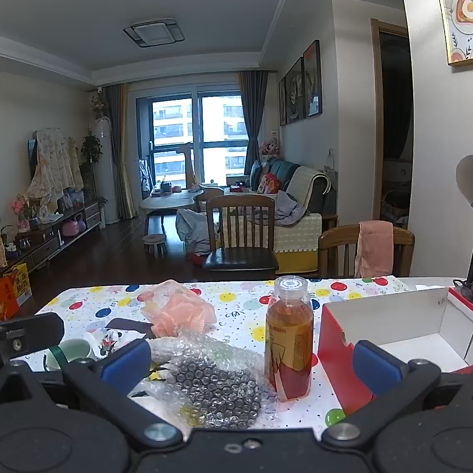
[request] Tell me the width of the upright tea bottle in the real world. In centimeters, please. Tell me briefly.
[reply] The breadth of the upright tea bottle is about 6.4 cm.
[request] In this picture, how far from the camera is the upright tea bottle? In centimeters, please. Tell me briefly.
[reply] From where the picture was taken, the upright tea bottle is about 39.4 cm away.
